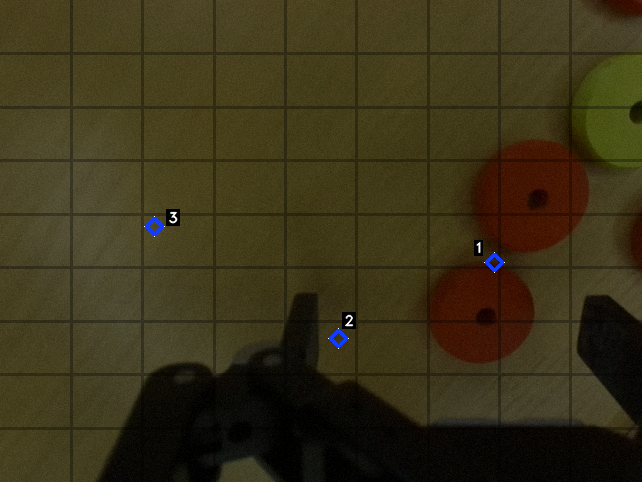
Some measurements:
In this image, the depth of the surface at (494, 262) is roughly 0.172 m.
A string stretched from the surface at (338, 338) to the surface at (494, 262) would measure 0.063 m.
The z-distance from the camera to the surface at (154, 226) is 0.164 m.
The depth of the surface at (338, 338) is 0.180 m.
